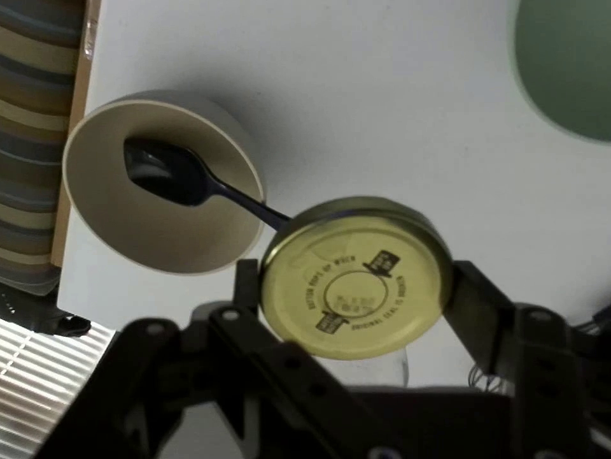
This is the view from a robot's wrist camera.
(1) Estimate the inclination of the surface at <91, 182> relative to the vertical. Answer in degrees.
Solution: 17
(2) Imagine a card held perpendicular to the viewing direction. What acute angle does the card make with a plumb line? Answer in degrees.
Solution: 53
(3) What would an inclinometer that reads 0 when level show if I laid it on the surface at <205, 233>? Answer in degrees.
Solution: 54
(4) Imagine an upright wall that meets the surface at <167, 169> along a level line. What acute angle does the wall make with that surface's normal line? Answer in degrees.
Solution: 21
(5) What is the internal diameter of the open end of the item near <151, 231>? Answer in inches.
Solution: 5
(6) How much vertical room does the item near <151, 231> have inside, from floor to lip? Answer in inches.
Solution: 2
